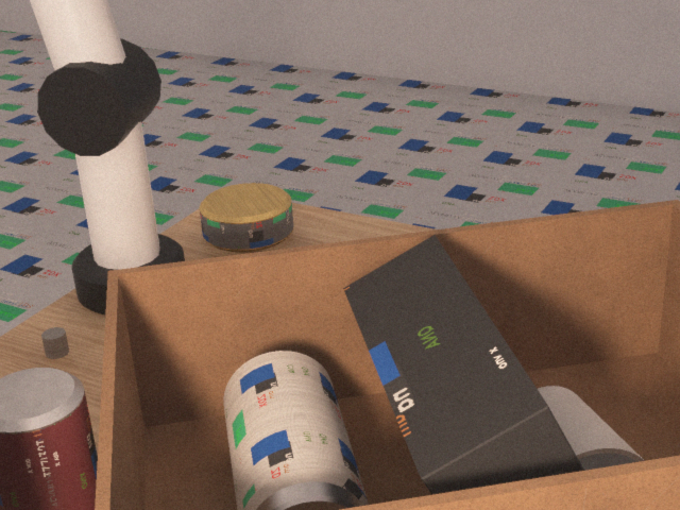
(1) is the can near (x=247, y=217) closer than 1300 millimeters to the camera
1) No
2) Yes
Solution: 2) Yes
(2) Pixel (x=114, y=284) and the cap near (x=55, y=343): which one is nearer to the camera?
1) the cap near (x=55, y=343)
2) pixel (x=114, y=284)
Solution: 2) pixel (x=114, y=284)
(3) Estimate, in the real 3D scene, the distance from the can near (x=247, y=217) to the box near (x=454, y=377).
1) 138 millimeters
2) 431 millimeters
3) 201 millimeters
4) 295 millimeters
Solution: 2) 431 millimeters
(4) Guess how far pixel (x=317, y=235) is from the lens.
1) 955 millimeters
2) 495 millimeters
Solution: 1) 955 millimeters
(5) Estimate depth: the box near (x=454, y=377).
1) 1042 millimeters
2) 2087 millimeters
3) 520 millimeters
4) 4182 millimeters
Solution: 3) 520 millimeters
